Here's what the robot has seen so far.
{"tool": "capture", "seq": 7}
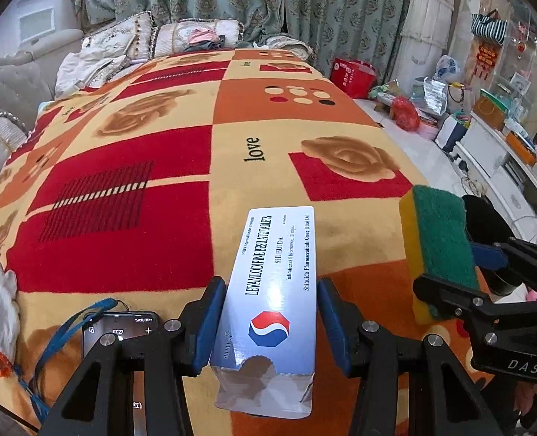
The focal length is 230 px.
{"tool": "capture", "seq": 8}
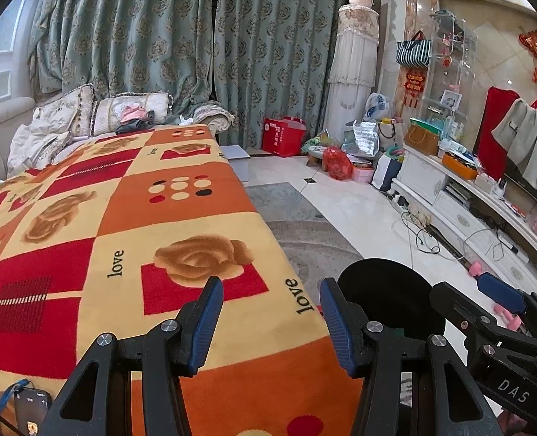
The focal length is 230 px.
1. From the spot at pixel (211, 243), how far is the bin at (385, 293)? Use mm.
333 mm
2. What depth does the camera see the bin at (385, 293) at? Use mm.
383 mm
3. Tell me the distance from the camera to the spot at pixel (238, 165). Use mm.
1559 mm
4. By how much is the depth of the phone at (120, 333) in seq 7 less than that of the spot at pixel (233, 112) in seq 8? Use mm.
1843 mm
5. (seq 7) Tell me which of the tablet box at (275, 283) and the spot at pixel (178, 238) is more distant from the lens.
the spot at pixel (178, 238)
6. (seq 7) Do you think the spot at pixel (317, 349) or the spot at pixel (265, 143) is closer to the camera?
the spot at pixel (317, 349)
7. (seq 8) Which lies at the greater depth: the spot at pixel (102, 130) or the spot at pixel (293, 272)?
the spot at pixel (102, 130)
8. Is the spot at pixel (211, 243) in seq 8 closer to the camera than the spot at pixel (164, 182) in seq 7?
no
